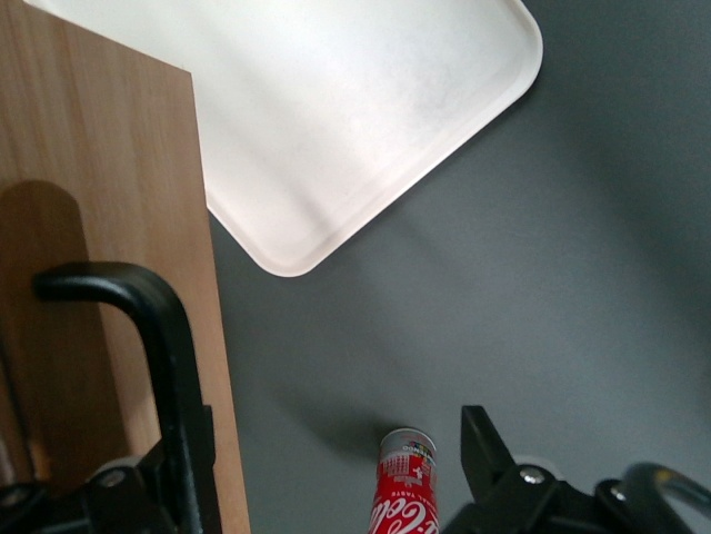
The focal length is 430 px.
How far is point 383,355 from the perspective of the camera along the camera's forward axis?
0.375 metres

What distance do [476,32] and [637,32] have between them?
0.106 metres

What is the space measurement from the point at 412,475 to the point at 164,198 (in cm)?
27.9

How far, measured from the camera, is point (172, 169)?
0.611ft

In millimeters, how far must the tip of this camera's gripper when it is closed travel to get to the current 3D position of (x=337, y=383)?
240

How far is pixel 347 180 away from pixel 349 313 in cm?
11.2

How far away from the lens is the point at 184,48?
325 mm

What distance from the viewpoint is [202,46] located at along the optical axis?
0.323 meters

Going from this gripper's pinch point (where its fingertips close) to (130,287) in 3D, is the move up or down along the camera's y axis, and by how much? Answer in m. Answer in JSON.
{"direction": "up", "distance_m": 0.048}

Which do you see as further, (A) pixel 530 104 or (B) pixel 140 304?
(A) pixel 530 104

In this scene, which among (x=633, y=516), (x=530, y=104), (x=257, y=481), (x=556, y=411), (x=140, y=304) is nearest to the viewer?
(x=633, y=516)

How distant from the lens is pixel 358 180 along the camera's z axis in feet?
1.099

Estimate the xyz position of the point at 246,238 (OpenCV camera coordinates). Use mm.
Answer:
(-96, -24, 359)

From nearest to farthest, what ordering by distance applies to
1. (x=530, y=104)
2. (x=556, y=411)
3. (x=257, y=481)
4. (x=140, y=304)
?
(x=140, y=304) < (x=530, y=104) < (x=556, y=411) < (x=257, y=481)

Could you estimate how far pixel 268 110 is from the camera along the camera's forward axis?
329 mm

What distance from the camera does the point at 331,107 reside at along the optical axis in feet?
1.059

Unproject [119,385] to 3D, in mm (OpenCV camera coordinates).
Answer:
(-81, 40, 142)

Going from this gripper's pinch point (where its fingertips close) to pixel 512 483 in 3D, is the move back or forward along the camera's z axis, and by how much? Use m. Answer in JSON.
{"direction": "back", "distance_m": 0.061}

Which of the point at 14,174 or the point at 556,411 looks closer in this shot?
the point at 14,174

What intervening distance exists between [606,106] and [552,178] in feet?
0.194

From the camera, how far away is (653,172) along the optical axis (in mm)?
307

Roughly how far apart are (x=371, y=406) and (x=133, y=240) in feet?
0.944

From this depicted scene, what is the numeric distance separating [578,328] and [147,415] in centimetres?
31.7

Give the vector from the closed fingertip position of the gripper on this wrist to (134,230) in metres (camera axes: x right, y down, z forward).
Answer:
(-0.074, -0.067, 0.002)

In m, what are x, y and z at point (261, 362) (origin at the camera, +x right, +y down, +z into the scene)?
(-0.092, 0.087, 0.393)

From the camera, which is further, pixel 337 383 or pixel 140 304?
pixel 337 383

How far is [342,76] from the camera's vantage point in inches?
12.45
